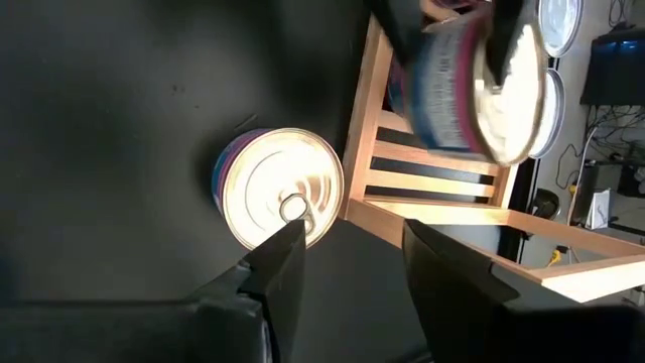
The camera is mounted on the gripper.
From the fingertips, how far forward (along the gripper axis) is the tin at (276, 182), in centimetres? 10.4 centimetres
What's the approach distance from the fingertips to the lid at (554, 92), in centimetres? 23.7 centimetres
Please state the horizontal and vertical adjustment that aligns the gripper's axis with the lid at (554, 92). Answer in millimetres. right by 222 millimetres, up by 24 millimetres
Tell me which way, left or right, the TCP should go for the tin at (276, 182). left
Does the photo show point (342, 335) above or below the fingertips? below
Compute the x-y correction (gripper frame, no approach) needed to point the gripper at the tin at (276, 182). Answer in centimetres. left by 3.9 centimetres, down by 2.0 centimetres
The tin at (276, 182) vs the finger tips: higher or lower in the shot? higher
